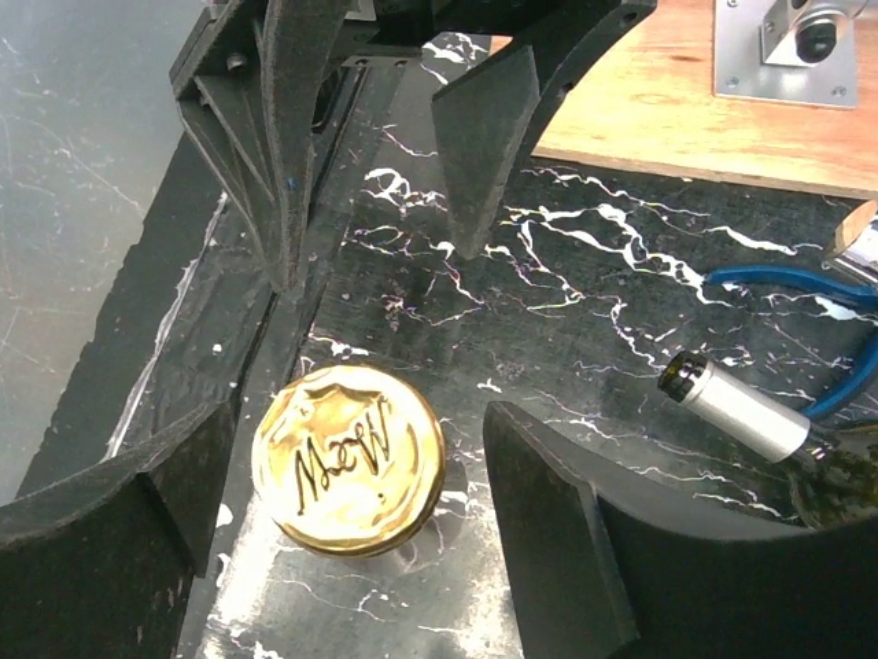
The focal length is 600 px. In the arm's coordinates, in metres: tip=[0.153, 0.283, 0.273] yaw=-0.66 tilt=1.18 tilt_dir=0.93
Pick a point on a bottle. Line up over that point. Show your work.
Bottle: at (862, 470)
Spot straight below the gripper: (376, 479)
Offset right in the picture ≈ 0.242 m
Offset up in the picture ≈ -0.006 m
Picture right, in the arm's axes = (cos(yaw), sin(yaw)) = (cos(-0.66), sin(-0.66)) = (0.790, -0.613)
Picture up, in the arm's axes = (-sin(yaw), cos(yaw)) = (0.613, 0.790)
Move = offset right × picture right + offset up × picture up = 0.242 × (0.790, -0.613) + (-0.006) × (0.613, 0.790) = (0.188, -0.153) m
Goal = tip + move = (0.153, 0.283) + (0.188, -0.153) = (0.341, 0.130) m
Length of the move = √(0.188² + (-0.153)²) = 0.242 m
Lined up before the move (within 0.02 m)? 0.242 ≥ 0.02, so no
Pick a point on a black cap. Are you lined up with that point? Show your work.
Black cap: at (681, 376)
Spot straight below the gripper: (376, 479)
Offset right in the picture ≈ 0.165 m
Offset up in the picture ≈ 0.046 m
Picture right, in the arm's axes = (cos(yaw), sin(yaw)) = (cos(-0.66), sin(-0.66)) = (0.790, -0.613)
Picture up, in the arm's axes = (-sin(yaw), cos(yaw)) = (0.613, 0.790)
Move = offset right × picture right + offset up × picture up = 0.165 × (0.790, -0.613) + 0.046 × (0.613, 0.790) = (0.159, -0.065) m
Goal = tip + move = (0.153, 0.283) + (0.159, -0.065) = (0.312, 0.218) m
Length of the move = √(0.159² + (-0.065)²) = 0.172 m
Lined up (within 0.02 m)? 0.172 ≥ 0.02, so no
